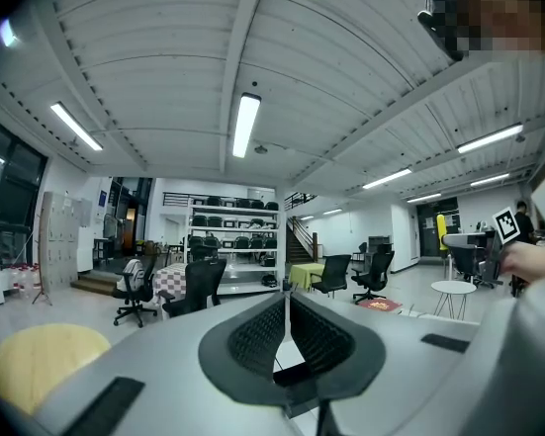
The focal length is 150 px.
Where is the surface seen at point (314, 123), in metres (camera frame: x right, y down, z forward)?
(0.600, -1.431, 1.961)

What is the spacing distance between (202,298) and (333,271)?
73.79 inches

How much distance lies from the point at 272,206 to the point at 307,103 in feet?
7.536

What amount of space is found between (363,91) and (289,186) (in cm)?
287.9

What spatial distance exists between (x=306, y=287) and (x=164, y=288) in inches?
89.11

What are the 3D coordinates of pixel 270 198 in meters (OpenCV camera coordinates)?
(-0.091, -0.872, 6.535)

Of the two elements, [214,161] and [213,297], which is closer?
[213,297]

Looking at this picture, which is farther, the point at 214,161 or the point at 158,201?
the point at 158,201

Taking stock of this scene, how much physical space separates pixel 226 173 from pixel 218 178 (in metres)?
0.227

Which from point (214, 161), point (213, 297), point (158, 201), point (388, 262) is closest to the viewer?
point (213, 297)

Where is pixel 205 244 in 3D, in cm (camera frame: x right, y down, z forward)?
(-138.3, 54.4, 293.4)

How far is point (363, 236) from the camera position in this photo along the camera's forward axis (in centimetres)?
484.0

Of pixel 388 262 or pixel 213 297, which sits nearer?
pixel 213 297

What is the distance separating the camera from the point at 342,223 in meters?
5.484

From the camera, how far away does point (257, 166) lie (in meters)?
3.407

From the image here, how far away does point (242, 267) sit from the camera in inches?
120.34

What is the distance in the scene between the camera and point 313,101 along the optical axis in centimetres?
157.2

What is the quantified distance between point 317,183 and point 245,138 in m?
2.900

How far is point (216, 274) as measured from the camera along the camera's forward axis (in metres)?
1.501

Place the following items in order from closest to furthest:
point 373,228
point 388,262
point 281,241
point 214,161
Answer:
1. point 388,262
2. point 214,161
3. point 281,241
4. point 373,228

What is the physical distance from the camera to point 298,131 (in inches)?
86.47

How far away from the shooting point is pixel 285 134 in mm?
2289

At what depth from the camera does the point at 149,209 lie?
541.6 centimetres
